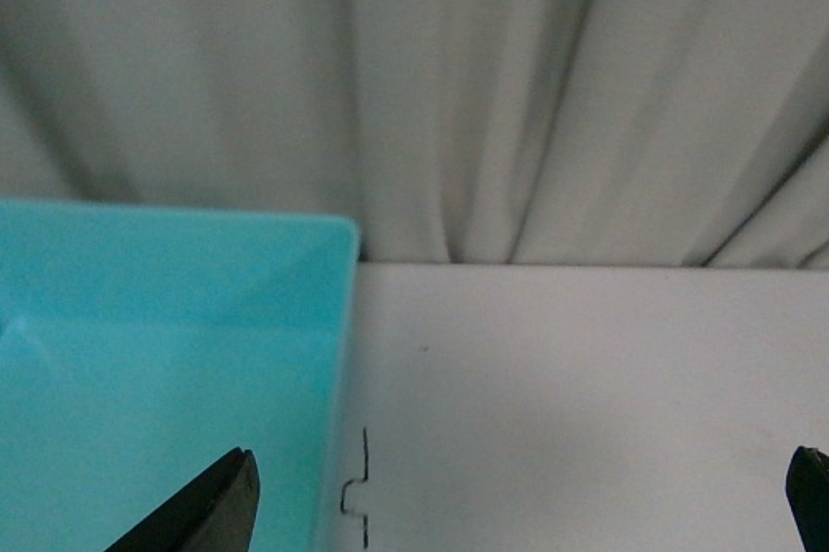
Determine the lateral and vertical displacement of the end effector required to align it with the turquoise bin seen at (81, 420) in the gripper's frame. Left: 231mm and down: 181mm.
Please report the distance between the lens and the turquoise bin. 392mm.
